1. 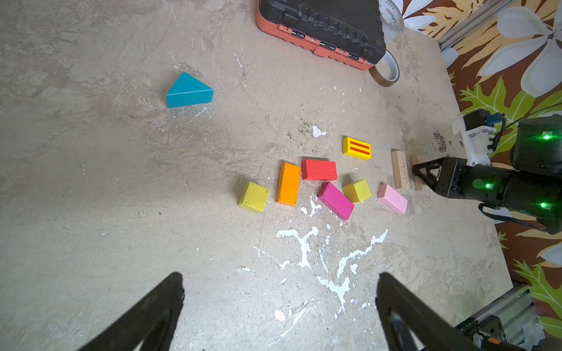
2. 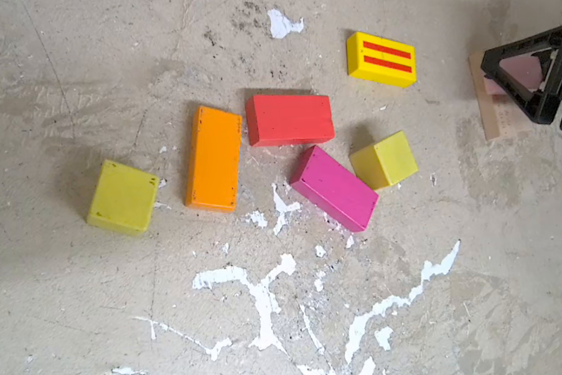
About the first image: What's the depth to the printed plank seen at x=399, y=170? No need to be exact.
41 cm

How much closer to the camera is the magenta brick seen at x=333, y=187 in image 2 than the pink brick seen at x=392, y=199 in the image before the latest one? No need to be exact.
9 cm

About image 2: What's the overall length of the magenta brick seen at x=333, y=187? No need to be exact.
6 cm

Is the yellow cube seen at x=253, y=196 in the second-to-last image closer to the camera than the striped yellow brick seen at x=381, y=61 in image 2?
yes

